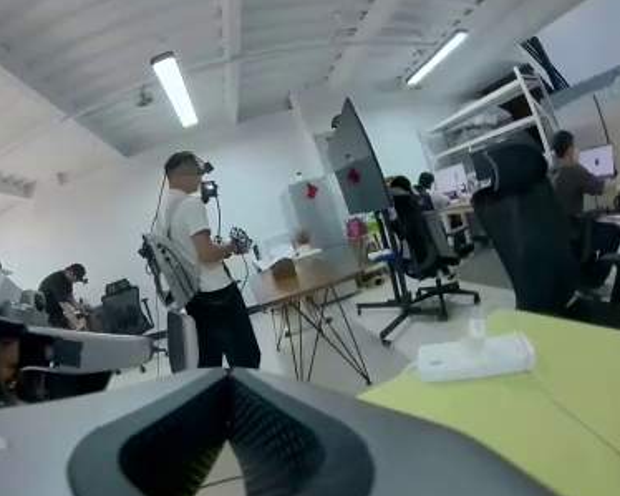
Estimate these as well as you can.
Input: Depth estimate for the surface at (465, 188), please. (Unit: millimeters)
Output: Approx. 3006 millimeters.
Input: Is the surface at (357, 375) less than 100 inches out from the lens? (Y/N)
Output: Y.
